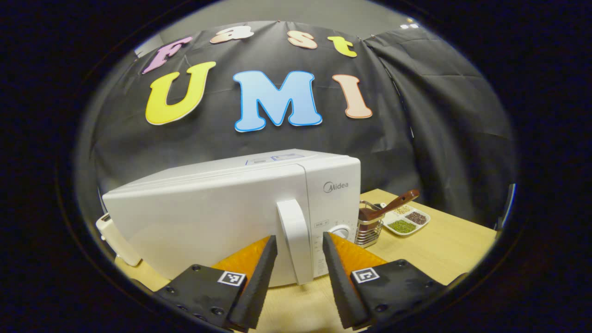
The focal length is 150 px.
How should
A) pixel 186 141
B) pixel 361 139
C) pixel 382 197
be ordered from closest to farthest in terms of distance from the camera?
pixel 186 141, pixel 382 197, pixel 361 139

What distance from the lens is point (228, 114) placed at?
0.476 metres

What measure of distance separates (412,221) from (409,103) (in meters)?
0.825

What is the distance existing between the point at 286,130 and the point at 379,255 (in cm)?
56.0

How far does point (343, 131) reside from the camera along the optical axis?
24.35 inches

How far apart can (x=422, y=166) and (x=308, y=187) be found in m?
0.939

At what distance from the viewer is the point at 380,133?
676 millimetres

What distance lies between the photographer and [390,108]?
69.7 cm

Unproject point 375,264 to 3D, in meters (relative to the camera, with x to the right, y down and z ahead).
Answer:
(0.055, 0.074, 0.069)

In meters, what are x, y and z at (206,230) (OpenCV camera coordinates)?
(-0.097, 0.076, 0.128)

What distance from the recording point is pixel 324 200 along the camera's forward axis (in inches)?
6.55

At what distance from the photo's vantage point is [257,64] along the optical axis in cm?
47.8

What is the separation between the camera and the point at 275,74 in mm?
513

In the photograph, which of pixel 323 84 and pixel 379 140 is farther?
pixel 379 140

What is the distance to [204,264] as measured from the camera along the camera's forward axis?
132 mm

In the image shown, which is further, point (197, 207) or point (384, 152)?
point (384, 152)

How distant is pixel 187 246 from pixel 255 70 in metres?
0.688

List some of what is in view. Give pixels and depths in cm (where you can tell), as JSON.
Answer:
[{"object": "wire holder", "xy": [368, 227]}, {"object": "wooden table", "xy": [444, 249]}, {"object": "white microwave oven", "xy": [222, 217], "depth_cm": 13.1}, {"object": "sectioned food dish", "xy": [407, 223], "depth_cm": 34.0}]
